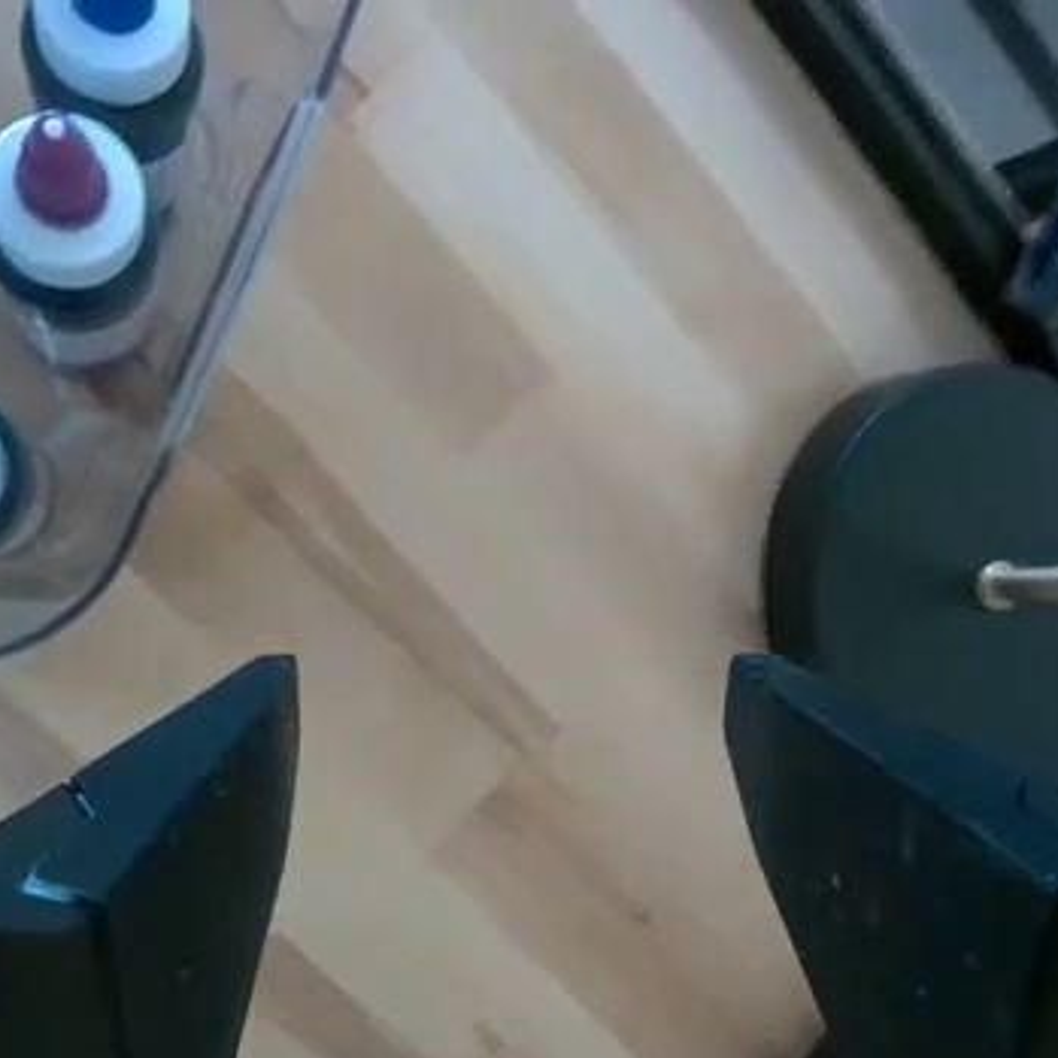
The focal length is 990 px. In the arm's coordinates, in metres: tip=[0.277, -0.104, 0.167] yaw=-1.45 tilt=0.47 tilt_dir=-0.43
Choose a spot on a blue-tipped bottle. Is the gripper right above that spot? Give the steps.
Blue-tipped bottle: pixel (116, 56)
Going straight down, the gripper lands at: (320, 629)
Offset right in the picture ~ -0.051 m
Offset up in the picture ~ 0.109 m
Picture right, in the arm's axes = (cos(yaw), sin(yaw)) = (cos(-1.45), sin(-1.45)) = (0.121, -0.993)
Picture up, in the arm's axes = (-sin(yaw), cos(yaw)) = (0.993, 0.121)
Move = offset right * picture right + offset up * picture up = -0.051 * (0.121, -0.993) + 0.109 * (0.993, 0.121) = (0.102, 0.064) m
Goal = tip + move = (0.277, -0.104) + (0.102, 0.064) = (0.379, -0.040) m
Length of the move = sqrt(0.102**2 + 0.064**2) = 0.120 m
Lined up (within 0.02 m)? 0.120 >= 0.02, so no
